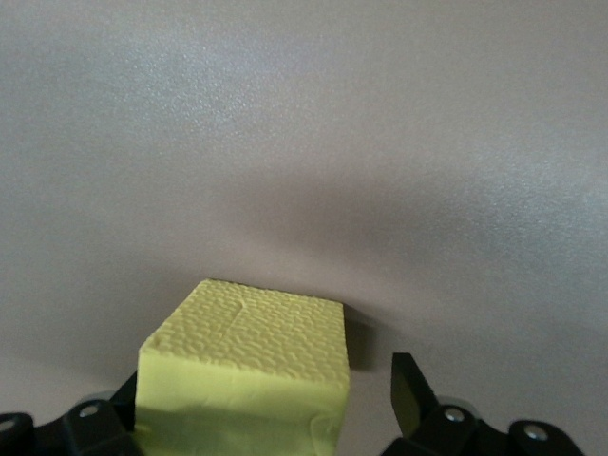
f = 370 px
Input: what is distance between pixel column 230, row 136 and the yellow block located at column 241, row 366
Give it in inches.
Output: roughly 3.4 inches
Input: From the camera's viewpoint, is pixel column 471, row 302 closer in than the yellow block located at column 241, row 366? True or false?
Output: False
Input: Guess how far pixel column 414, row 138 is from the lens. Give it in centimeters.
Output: 14.2 centimeters, roughly.
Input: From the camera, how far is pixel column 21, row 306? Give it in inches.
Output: The camera is 6.5 inches from pixel column 21, row 306.
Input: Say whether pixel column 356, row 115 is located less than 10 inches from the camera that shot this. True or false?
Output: True
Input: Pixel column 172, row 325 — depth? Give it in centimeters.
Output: Roughly 11.4 centimeters from the viewpoint.
